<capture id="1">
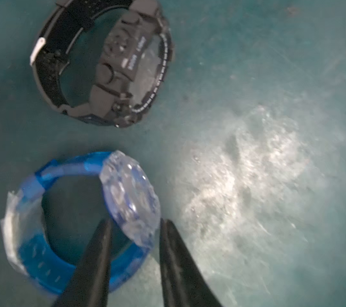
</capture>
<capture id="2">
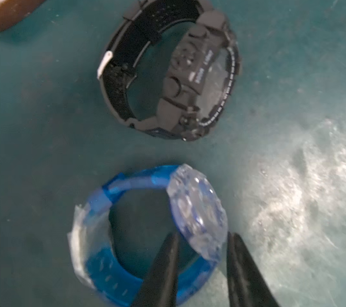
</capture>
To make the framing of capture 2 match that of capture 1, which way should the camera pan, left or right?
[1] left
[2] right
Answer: [2] right
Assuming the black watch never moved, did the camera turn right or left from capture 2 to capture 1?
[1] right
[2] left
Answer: [1] right
